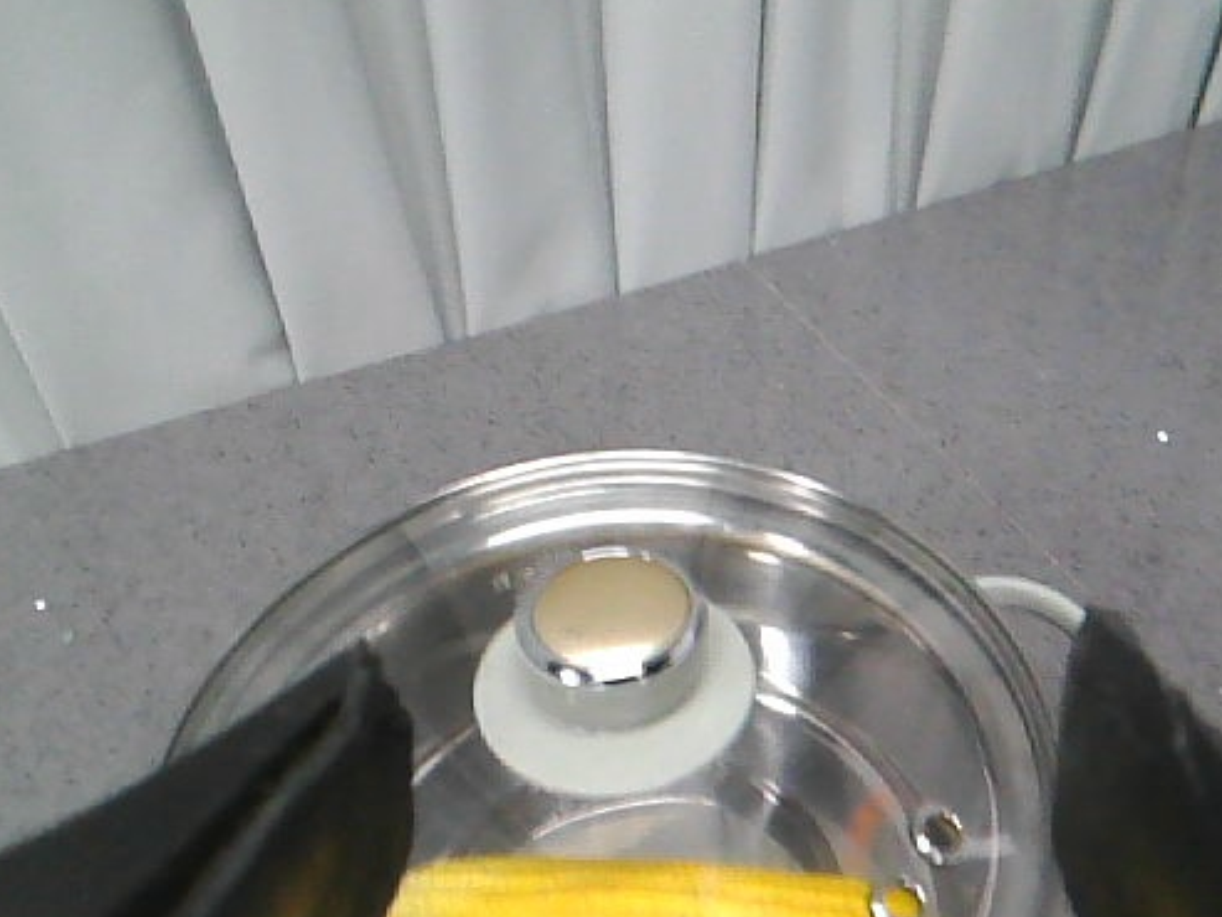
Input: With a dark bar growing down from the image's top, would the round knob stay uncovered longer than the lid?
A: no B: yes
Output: A
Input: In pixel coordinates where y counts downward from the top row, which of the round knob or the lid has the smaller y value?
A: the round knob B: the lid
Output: A
